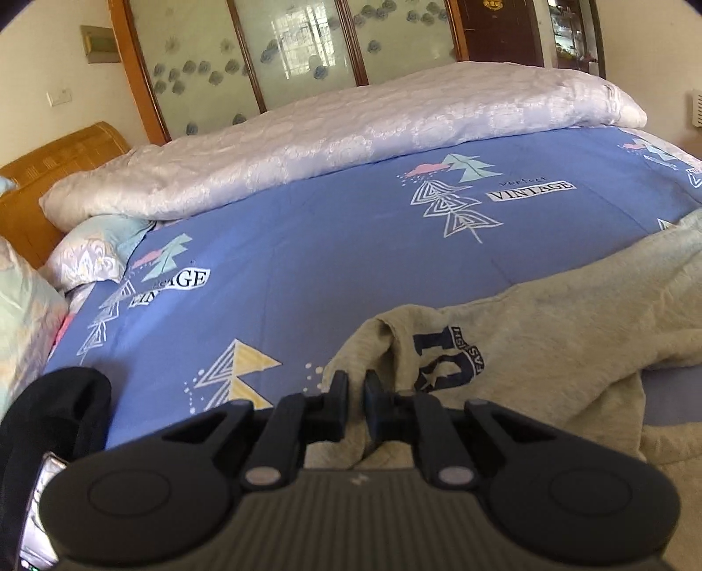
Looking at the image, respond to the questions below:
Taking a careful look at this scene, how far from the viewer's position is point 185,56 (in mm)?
1335

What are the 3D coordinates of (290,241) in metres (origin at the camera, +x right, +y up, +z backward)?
(-0.098, 0.085, -0.450)

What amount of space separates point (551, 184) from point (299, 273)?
411mm

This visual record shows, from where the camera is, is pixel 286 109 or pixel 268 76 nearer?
pixel 286 109

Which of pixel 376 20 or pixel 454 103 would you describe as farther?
pixel 376 20

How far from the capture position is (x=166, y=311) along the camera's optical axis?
39.0 cm

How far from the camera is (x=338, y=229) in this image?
1.456 feet

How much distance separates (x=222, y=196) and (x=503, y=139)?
2.122 ft

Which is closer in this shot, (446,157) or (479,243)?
(479,243)

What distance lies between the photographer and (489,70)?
89.9 cm

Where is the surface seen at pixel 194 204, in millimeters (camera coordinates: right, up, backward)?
(-378, 222, -659)

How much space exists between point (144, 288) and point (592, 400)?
1.940ft

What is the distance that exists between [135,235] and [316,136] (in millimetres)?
500

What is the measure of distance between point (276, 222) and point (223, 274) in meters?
0.14

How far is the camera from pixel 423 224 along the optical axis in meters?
0.41

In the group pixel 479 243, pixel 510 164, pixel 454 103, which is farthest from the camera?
pixel 454 103

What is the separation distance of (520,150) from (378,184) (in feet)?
1.04

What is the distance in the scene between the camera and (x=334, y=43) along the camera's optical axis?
1488 millimetres

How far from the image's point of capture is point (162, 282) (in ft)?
1.50

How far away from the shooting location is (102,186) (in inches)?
25.97

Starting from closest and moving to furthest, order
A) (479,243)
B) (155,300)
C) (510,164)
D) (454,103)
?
(479,243) < (155,300) < (510,164) < (454,103)

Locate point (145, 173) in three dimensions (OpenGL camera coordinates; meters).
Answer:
(-0.642, 0.384, -0.774)

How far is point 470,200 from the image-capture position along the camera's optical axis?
435mm
